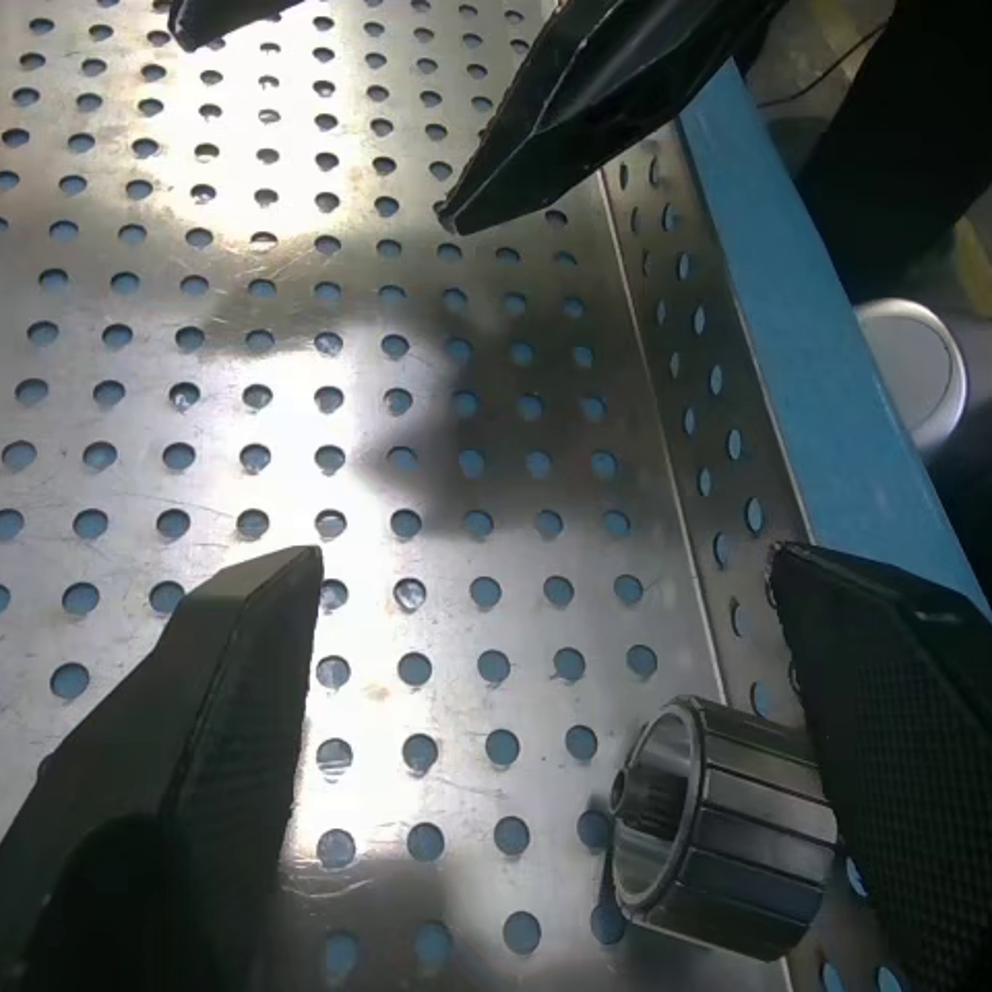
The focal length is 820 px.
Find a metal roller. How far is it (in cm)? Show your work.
Pixel: (722, 815)
Opposite edges: (690, 940), (753, 715)
Apparent size = √((753 - 690)² + (940 - 715)²) = 234 px
Physical size ≈ 3.2 cm
Depth = focal length × physical size / apparent size = 820 × 3.2 / 234 = 11.2 cm
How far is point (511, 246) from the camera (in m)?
0.20
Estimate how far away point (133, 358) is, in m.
0.16
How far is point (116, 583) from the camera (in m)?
0.14
